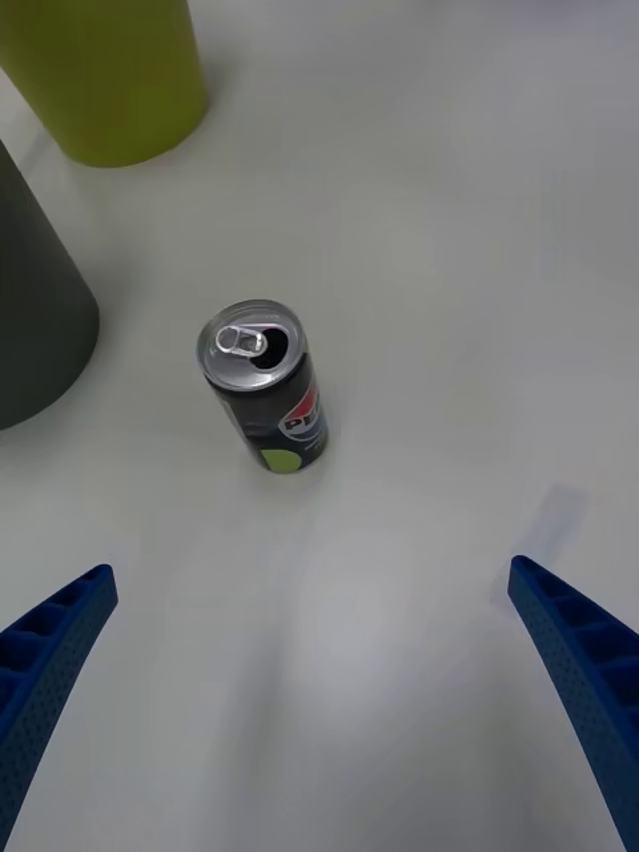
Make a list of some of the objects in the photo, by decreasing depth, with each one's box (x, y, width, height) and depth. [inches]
1. green cup: [0, 0, 208, 166]; 16.6 in
2. dark gray cup: [0, 144, 99, 285]; 13.4 in
3. black pepsi can: [197, 300, 130, 173]; 9.6 in

